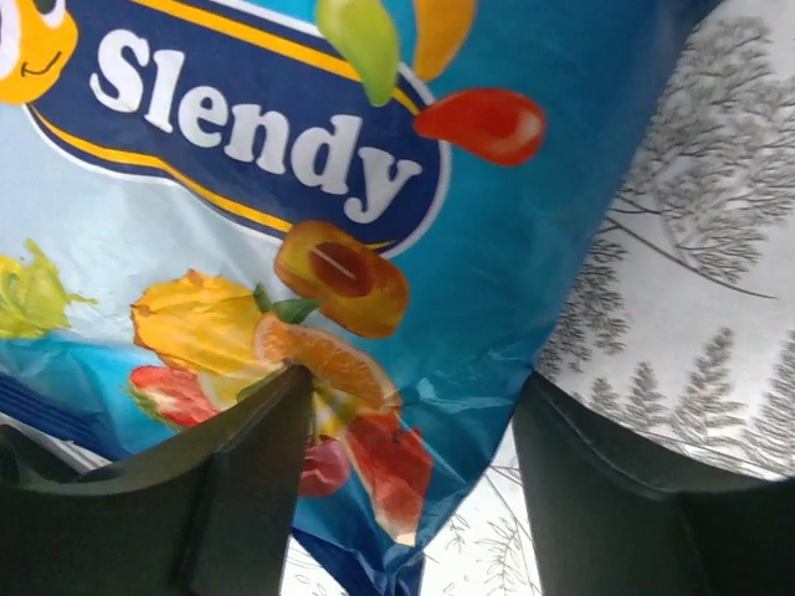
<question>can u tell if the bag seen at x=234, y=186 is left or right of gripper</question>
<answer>Left, I think.</answer>
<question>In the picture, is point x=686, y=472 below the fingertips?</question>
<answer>Yes.</answer>
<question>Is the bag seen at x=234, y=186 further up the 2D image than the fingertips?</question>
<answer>Yes.</answer>
